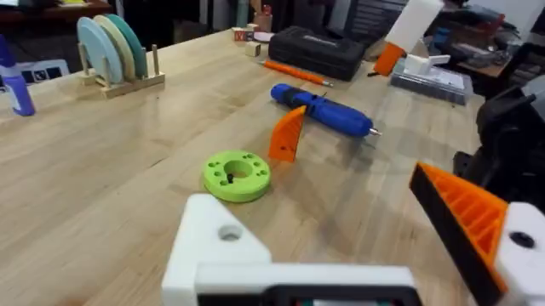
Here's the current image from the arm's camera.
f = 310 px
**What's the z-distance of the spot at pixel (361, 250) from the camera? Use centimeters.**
That's 35.5 centimeters.

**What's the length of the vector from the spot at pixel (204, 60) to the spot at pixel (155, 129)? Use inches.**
That's roughly 12.9 inches.

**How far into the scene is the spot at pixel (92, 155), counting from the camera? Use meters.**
Roughly 0.420 meters.

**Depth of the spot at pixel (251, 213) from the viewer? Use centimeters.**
37.5 centimeters from the camera.

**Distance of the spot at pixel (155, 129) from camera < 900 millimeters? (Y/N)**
Y

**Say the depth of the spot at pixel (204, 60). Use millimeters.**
It's about 754 millimeters away.

